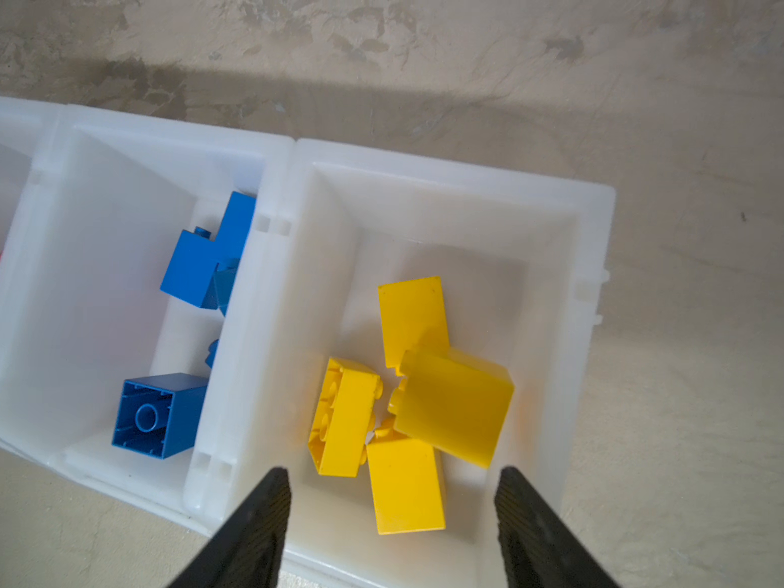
Prompt: Which side edge of the image is the blue lego at pixel (161, 401) close to, right or left?
(A) right
(B) left
Response: (B) left

Prompt: If you cut the photo vertically between the yellow brick at pixel (447, 418) and the blue lego at pixel (161, 401), would the blue lego at pixel (161, 401) be on the right-hand piece?
(A) yes
(B) no
Response: (B) no

